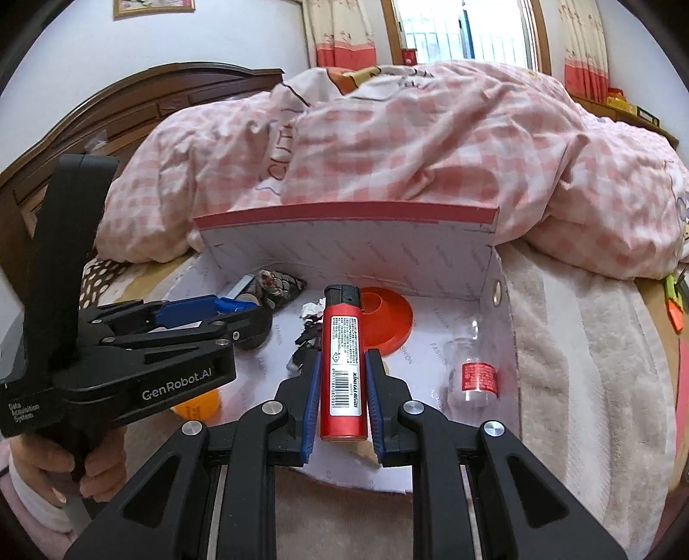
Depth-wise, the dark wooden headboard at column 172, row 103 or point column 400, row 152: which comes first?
point column 400, row 152
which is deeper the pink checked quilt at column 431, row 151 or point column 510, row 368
pink checked quilt at column 431, row 151
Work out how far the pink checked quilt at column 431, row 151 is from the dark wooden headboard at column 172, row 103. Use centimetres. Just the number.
135.6
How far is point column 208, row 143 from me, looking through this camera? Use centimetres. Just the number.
30.4
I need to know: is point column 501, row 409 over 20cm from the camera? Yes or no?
No
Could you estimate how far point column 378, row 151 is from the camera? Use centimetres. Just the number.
25.0
